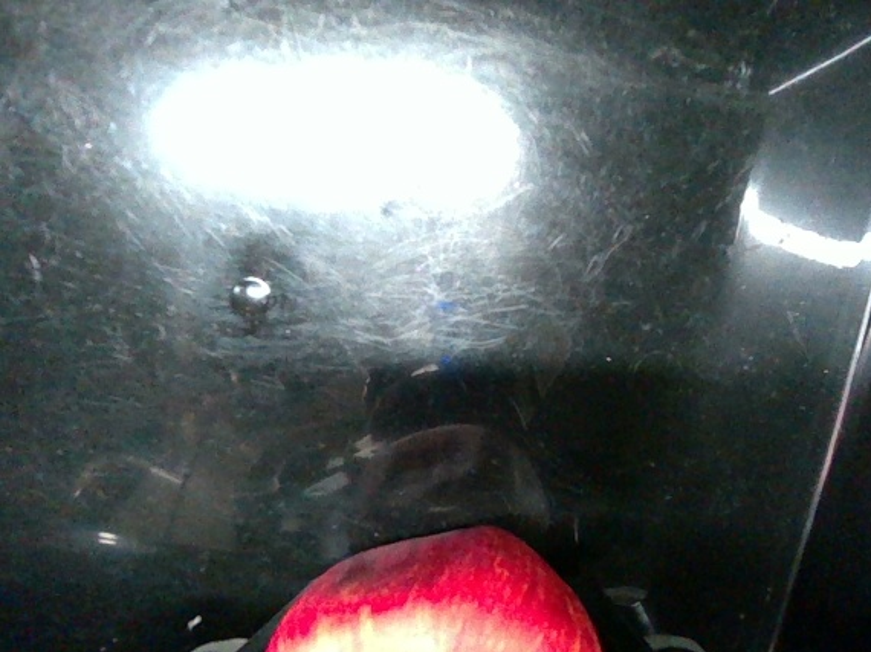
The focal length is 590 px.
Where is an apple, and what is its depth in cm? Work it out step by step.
Pixel: (450, 632)
Endpoints: (277, 629), (593, 629)
Size in the image = 593 − 277 = 316 px
Real size ≈ 5.8 cm
Depth = focal length × real size ÷ size in the image = 590 × 5.8 ÷ 316 = 10.8 cm
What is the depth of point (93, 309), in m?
0.132
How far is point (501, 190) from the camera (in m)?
0.133
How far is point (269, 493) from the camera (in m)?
0.138
